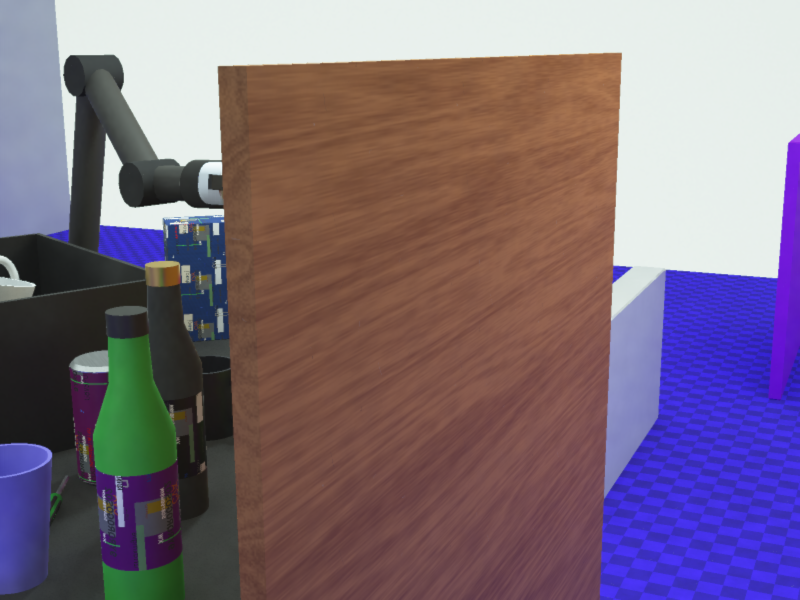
**what depth is the bottle @ 137,471 at
1. 77.8 cm
2. 131.6 cm**
1

**Find the depth of the box @ 200,273.
1. 310.6 cm
2. 76.6 cm
3. 154.2 cm
4. 38.0 cm**
3

**What is the Euclidean distance between point 114,577 and the bottle @ 137,471?
1. 15.5 cm
2. 27.1 cm
3. 5.1 cm
4. 8.9 cm**
4

**Give me the depth of point 526,418.
1. 119.4 cm
2. 54.8 cm**
1

**How far off is point 546,532 from the box @ 200,273?
1. 61.0 cm
2. 16.2 cm
3. 39.2 cm
4. 25.2 cm**
1

**So how far is point 244,243 from point 143,447?
1. 14.2 cm
2. 21.1 cm
3. 9.5 cm
4. 6.4 cm**
2

**Give the depth of point 546,532 relative to the camera.
1. 70.3 cm
2. 131.4 cm**
2

**What distance is point 143,447 from the camera at?
1. 169.9 cm
2. 114.8 cm
3. 77.6 cm**
3

